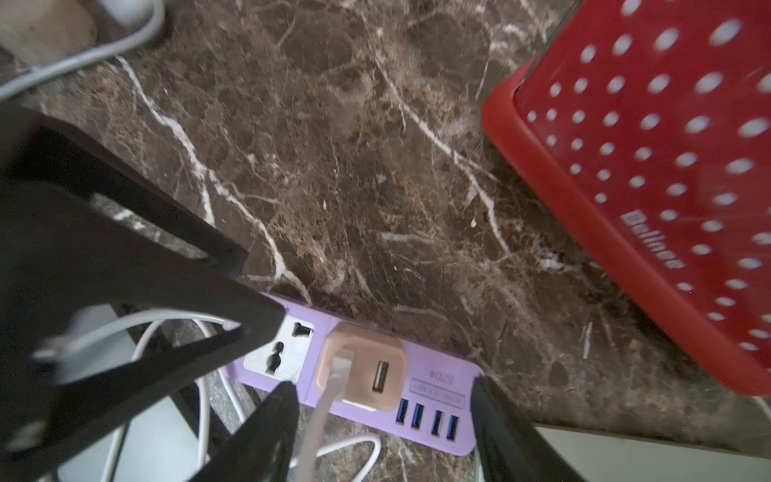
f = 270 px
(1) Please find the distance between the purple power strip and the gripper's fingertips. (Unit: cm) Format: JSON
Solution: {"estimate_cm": 8.4}
